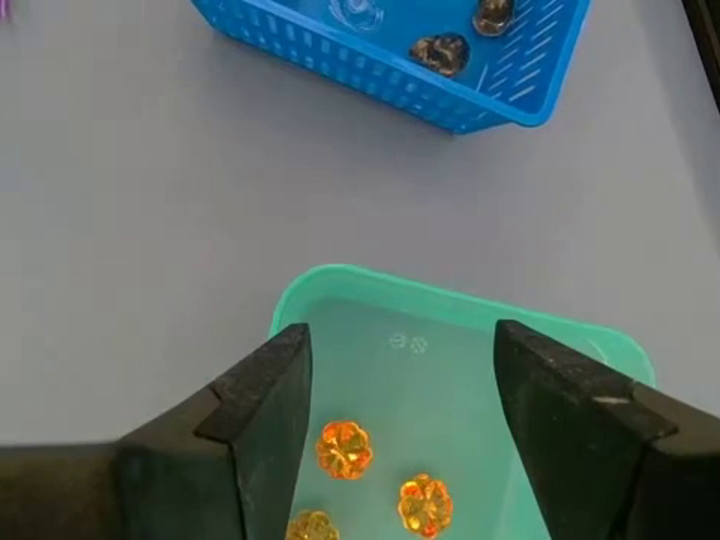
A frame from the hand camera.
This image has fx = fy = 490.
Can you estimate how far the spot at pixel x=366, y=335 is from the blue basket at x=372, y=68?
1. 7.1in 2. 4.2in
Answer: 2.
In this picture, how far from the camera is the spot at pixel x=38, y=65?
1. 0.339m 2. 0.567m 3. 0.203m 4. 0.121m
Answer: 3.
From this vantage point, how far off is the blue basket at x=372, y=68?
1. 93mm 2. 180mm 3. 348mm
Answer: 2.
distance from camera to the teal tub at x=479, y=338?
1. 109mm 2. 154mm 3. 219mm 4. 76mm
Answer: 3.
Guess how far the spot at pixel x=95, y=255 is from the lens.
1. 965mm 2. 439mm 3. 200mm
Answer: 3.
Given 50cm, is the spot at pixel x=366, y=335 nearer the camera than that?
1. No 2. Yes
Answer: 2.
